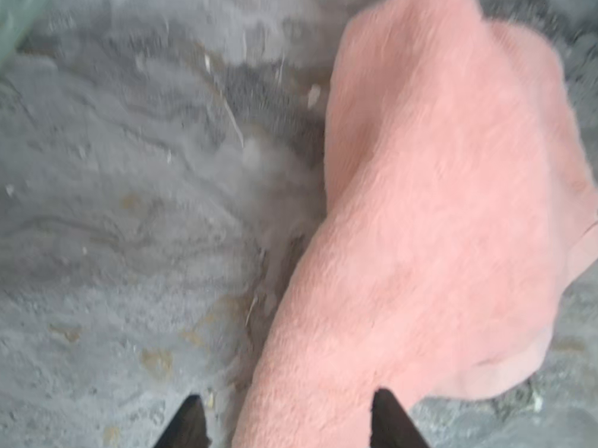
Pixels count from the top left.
From the camera's point of view, which is nearer: point (111, 356) or point (364, 211)? point (364, 211)
From the camera's point of view, which is nearer: point (452, 105) or point (466, 305)? point (452, 105)
Next, the distance between point (161, 37) and point (452, 105). In metres, please. Digits only. 0.149
What's the depth to point (161, 37) in metres? Digits only. 0.202
Determine whether point (142, 317) is located at a distance greater than 0.1m from the camera. Yes
What's the distance to point (224, 400) from the camera position in metres? Digits only. 0.204
